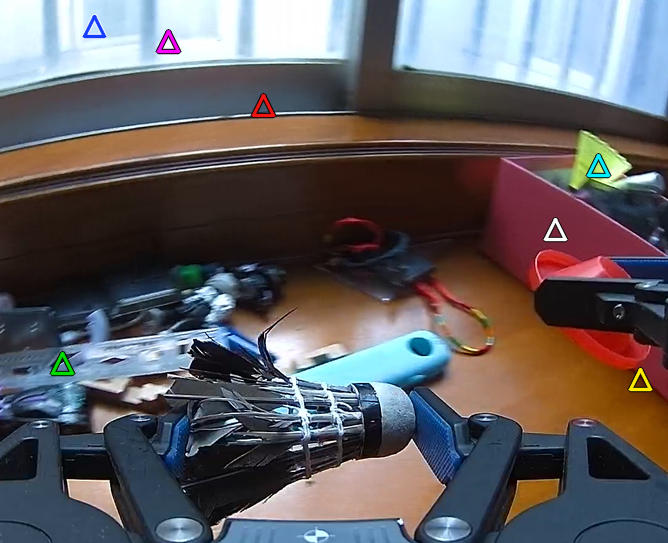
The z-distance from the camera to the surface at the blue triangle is 41.2 centimetres.
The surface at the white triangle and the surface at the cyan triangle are 12.7 centimetres apart.
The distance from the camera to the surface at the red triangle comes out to 44.7 centimetres.
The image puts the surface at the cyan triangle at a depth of 40.3 centimetres.
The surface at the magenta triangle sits 46.1 centimetres from the camera.
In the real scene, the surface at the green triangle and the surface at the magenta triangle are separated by 40.2 centimetres, point to point.
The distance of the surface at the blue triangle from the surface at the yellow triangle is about 64.2 centimetres.
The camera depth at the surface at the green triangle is 23.0 centimetres.
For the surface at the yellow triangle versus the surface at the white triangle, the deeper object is the surface at the white triangle.
